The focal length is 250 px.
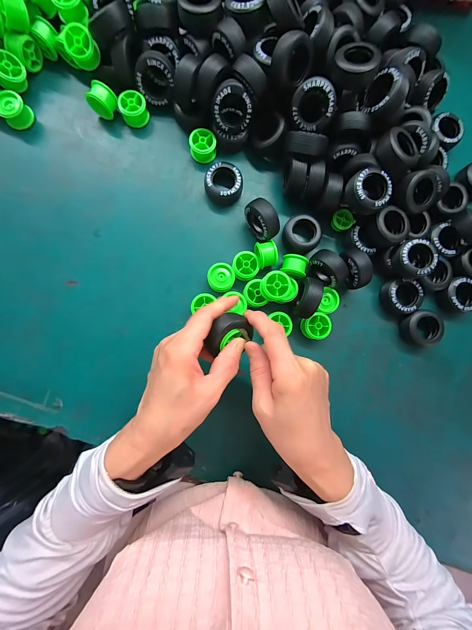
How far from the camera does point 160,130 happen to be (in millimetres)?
340

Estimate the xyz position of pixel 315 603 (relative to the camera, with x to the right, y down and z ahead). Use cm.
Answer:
(5.7, 20.4, 17.5)

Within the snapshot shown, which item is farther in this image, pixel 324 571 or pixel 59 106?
pixel 59 106

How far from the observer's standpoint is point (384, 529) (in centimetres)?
23.3

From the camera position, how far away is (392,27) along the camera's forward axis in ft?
0.963

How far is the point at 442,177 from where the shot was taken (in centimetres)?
30.7

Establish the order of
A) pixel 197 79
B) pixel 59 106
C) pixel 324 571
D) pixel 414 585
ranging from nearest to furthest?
pixel 324 571
pixel 414 585
pixel 197 79
pixel 59 106

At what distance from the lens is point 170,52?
302mm

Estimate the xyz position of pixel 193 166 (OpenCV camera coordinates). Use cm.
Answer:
(-5.8, -20.1, 33.6)

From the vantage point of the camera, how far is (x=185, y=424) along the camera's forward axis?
0.203 meters

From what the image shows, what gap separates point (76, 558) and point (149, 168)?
1.369 ft

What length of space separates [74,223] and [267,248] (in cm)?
24.7

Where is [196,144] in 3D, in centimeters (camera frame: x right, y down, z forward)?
(-5.0, -21.7, 31.6)

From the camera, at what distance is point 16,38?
0.973ft

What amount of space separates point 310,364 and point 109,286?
25.8cm

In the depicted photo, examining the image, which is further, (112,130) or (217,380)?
(112,130)

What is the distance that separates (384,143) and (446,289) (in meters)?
0.203

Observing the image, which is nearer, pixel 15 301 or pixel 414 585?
pixel 414 585

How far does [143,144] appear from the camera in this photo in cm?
33.5

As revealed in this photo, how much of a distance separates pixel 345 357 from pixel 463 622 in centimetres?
24.5

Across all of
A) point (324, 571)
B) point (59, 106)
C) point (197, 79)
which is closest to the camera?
point (324, 571)

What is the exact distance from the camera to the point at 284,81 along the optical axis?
27.8cm

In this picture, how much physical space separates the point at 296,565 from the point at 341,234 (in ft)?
1.165
